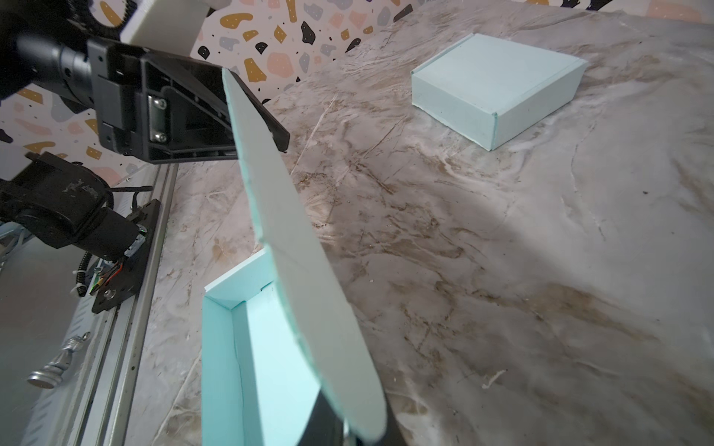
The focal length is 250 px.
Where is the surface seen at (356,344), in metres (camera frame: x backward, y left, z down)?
(-0.083, -0.002, 0.039)

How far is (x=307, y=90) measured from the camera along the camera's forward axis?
0.535m

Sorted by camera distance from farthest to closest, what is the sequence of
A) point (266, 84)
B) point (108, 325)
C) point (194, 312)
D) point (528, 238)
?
point (266, 84) → point (108, 325) → point (194, 312) → point (528, 238)

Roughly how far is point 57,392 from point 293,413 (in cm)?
31.6

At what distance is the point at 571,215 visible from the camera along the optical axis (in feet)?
0.670

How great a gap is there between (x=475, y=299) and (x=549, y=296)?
4.8cm

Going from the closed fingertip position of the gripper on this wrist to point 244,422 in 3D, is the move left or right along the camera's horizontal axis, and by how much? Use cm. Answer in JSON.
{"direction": "left", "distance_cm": 8.4}

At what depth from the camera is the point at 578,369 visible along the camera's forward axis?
15.2 centimetres

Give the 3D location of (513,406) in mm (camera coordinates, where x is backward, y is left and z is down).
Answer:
(-153, -99, 106)

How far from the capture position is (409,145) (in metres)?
0.321

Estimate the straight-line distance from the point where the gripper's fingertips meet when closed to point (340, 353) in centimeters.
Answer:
2.8

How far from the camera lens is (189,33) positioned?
186 millimetres

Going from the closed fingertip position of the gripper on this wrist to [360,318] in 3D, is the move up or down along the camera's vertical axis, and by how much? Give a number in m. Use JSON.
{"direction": "down", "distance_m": 0.029}

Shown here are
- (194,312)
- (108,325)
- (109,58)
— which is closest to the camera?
(109,58)

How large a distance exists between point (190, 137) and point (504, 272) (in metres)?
0.256

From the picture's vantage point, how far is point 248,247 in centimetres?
31.8

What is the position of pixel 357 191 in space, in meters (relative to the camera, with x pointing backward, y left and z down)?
(-0.308, -0.008, -0.033)

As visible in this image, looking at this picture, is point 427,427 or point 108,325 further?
point 108,325

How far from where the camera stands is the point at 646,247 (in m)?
0.174

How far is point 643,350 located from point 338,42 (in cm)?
71.0

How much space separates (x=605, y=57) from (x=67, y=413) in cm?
70.1

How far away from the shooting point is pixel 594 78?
0.277 m

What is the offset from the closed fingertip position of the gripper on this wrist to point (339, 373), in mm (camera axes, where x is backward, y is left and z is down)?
(30, 2, -14)

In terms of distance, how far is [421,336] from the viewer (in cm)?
19.3

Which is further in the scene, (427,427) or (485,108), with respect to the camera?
(485,108)

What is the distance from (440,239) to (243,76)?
600 millimetres

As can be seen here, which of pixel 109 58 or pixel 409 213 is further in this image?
pixel 409 213
